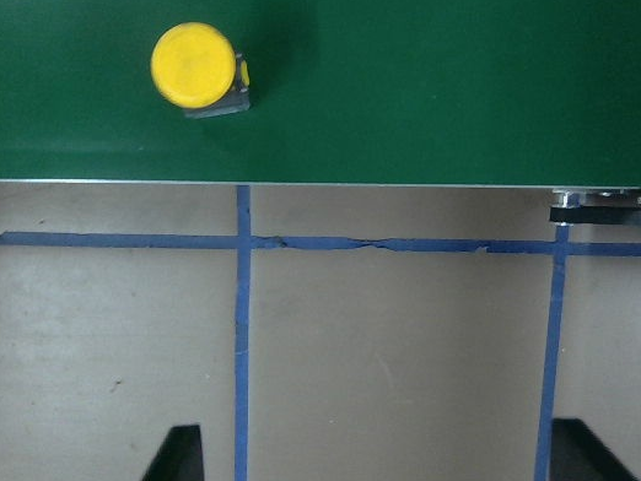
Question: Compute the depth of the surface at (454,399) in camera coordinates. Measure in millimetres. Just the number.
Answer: 441

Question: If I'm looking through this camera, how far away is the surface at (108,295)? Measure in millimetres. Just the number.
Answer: 426

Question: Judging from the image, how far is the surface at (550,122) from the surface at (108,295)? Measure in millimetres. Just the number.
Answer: 329

